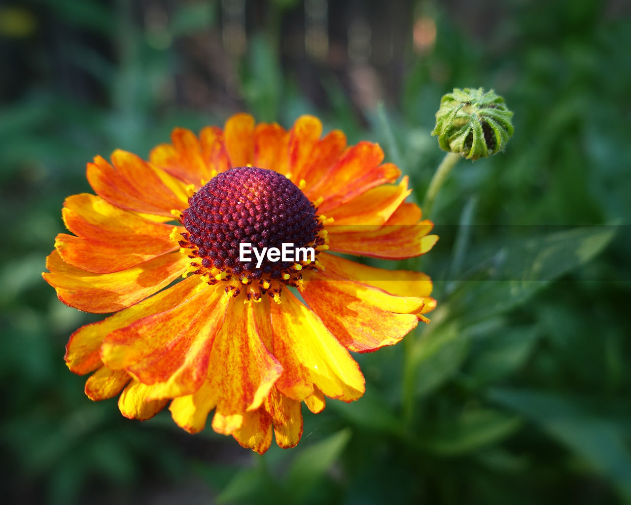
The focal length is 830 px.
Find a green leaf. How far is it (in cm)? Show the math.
Location: (525, 270)
Endpoints: (450, 311), (611, 225)
Apparent span = sqrt((611 - 450)^2 + (311 - 225)^2) = 183 px
Actual span ≈ 2.9 cm
Distance from the camera = focal length * actual span / apparent span = 830 * 2.9 / 183 = 13.2 cm
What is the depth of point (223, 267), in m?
0.12
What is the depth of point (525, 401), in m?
0.16
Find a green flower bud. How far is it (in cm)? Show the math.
Location: (473, 123)
Endpoints: (436, 119), (512, 126)
Apparent span = sqrt((512 - 436)^2 + (126 - 119)^2) = 76 px
Actual span ≈ 1.1 cm
Distance from the camera = focal length * actual span / apparent span = 830 * 1.1 / 76 = 12.0 cm
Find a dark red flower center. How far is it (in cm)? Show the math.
Location: (248, 220)
Endpoints: (184, 226), (314, 213)
Apparent span = sqrt((314 - 184)^2 + (226 - 213)^2) = 131 px
Actual span ≈ 1.9 cm
Distance from the camera = focal length * actual span / apparent span = 830 * 1.9 / 131 = 12.0 cm
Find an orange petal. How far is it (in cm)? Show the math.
Location: (112, 283)
Endpoints: (51, 284), (185, 270)
Apparent span = sqrt((185 - 51)^2 + (284 - 270)^2) = 135 px
Actual span ≈ 1.9 cm
Distance from the camera = focal length * actual span / apparent span = 830 * 1.9 / 135 = 11.7 cm
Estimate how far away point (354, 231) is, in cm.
12.8
